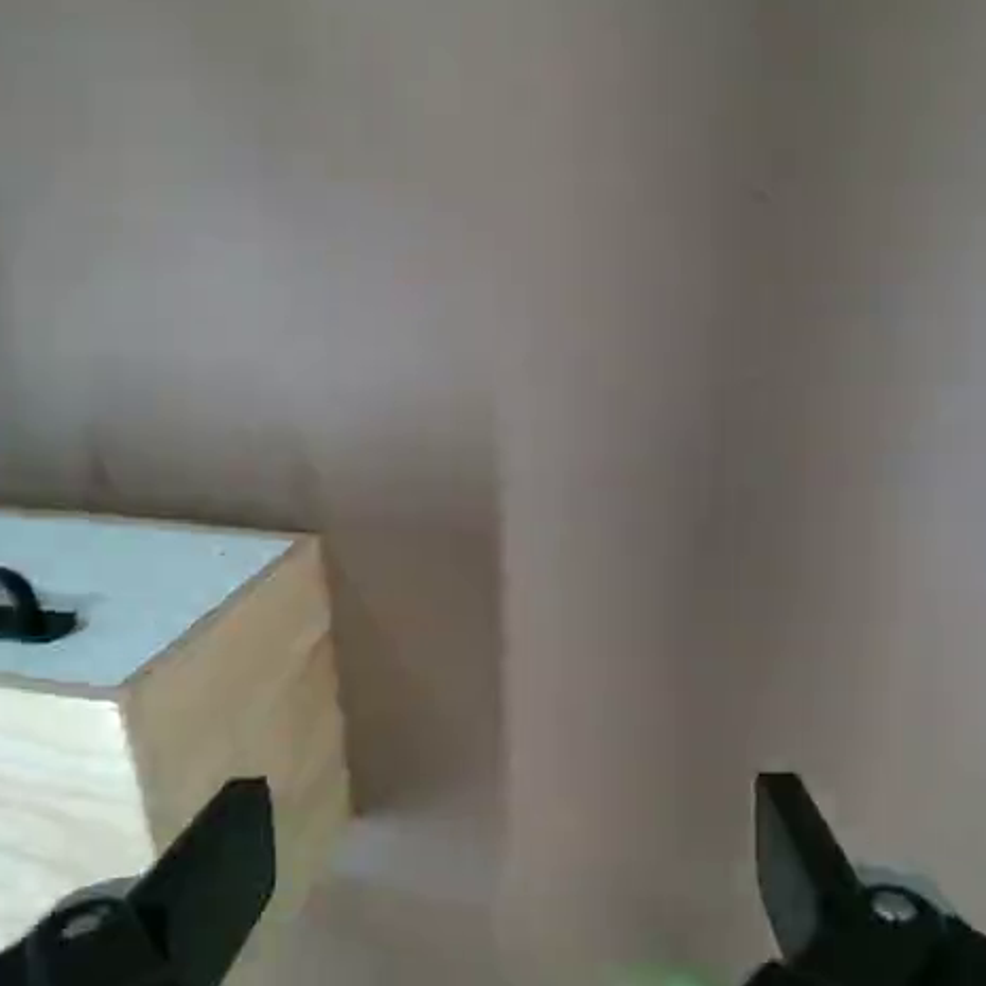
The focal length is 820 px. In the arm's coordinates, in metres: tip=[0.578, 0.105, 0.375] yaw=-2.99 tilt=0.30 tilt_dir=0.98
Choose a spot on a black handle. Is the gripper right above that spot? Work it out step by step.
Black handle: pixel (15, 620)
Spot straight below the gripper: (681, 380)
Offset right in the image ≈ -0.353 m
Offset up in the image ≈ -0.113 m
Image right, in the arm's axes = (cos(yaw), sin(yaw)) = (cos(-2.99), sin(-2.99)) = (-0.989, -0.151)
Image up, in the arm's axes = (-sin(yaw), cos(yaw)) = (0.151, -0.989)
Move = offset right × image right + offset up × image up = -0.353 × (-0.989, -0.151) + (-0.113) × (0.151, -0.989) = (0.332, 0.165) m
Target = tip + move = (0.578, 0.105) + (0.332, 0.165) = (0.910, 0.270) m
Distance to move = √(0.332² + 0.165²) = 0.371 m
Lined up (within 0.02 m)? 0.371 ≥ 0.02, so no
